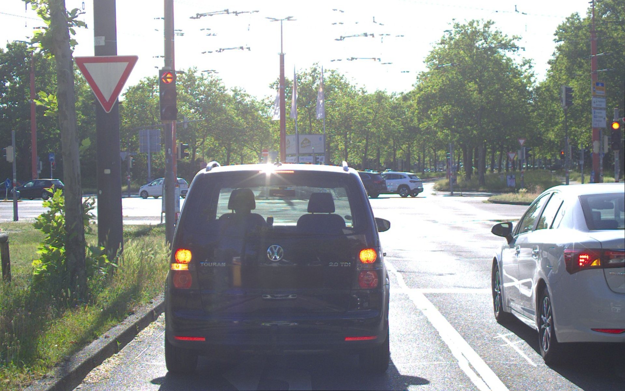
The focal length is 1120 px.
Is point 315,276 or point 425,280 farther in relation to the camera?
point 425,280

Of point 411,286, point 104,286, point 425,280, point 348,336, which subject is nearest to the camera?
point 348,336

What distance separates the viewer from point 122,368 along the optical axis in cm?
901

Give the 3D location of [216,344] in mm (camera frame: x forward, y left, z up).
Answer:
(7823, 657, -1068)

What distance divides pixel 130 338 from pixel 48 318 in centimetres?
73

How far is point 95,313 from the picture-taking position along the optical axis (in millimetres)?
11196

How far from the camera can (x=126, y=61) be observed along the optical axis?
572 inches

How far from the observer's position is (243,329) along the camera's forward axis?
26.1ft

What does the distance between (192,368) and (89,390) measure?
84cm

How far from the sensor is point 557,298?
8.77m

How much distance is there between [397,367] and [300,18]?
72057mm

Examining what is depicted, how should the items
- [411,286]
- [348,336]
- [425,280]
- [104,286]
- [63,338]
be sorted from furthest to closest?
[425,280] > [411,286] > [104,286] > [63,338] > [348,336]

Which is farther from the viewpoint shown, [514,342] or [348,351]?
[514,342]

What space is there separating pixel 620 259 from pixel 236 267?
283 cm

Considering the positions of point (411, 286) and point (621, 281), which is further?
point (411, 286)

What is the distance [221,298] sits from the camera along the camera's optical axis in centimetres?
808

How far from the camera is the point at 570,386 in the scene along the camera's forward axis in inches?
327

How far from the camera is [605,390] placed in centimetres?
808

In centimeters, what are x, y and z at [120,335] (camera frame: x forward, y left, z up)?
(987, 168, -127)

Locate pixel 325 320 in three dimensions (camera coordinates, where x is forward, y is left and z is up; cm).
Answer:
(797, -11, -92)

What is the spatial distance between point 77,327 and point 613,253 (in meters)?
4.72

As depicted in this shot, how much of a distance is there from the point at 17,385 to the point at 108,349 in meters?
1.81

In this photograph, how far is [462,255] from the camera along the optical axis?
2205 cm
